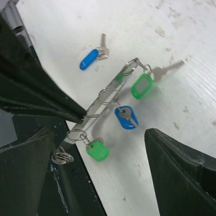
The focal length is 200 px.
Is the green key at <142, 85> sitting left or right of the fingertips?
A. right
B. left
A
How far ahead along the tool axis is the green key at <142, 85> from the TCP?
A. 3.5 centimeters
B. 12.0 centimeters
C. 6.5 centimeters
B
